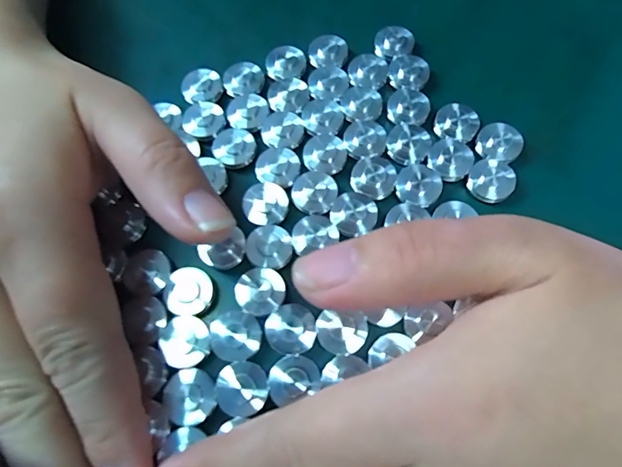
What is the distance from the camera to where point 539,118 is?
15.6 centimetres

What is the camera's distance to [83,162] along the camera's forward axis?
116mm

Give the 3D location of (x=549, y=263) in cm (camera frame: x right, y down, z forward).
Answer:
(5.2, 0.7, 9.3)

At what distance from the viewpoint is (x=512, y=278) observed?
0.094m

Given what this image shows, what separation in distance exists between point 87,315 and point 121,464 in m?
0.038

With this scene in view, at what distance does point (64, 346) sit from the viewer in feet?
0.335

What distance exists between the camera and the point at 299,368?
12.5 cm

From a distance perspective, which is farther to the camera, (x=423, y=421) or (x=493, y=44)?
(x=493, y=44)

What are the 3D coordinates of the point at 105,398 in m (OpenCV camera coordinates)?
(-0.050, 0.040, 0.105)

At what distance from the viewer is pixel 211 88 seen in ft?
0.530

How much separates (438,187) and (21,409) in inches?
5.20

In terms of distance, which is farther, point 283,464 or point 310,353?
point 310,353

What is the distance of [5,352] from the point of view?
0.338 feet

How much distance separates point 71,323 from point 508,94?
6.37 inches

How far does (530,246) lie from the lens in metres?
0.095

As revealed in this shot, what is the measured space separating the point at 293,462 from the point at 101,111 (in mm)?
102

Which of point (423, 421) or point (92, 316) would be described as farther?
point (92, 316)

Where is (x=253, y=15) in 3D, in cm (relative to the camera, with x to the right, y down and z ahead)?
(-2.4, -9.2, 18.0)

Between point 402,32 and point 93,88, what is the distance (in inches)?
4.38

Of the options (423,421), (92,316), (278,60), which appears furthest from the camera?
(278,60)

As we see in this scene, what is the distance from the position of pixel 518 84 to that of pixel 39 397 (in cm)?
18.4

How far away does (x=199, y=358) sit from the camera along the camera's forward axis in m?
0.129

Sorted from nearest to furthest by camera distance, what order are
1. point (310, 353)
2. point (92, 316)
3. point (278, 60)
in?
point (92, 316) < point (310, 353) < point (278, 60)
